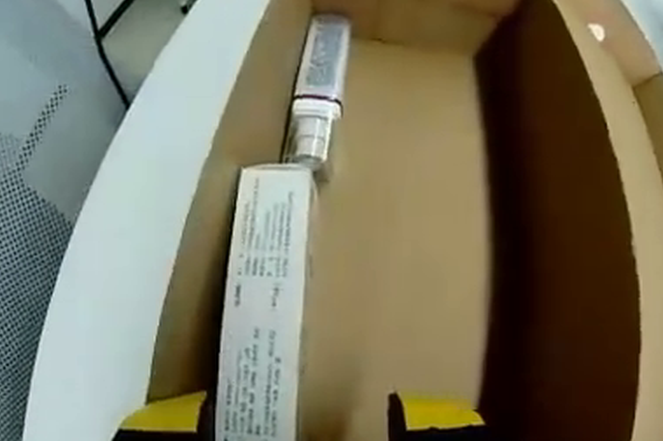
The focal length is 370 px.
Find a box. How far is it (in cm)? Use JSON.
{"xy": [258, 438], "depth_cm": 10.7}
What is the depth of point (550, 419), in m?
0.114
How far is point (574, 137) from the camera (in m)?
0.134
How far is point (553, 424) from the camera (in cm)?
11.1
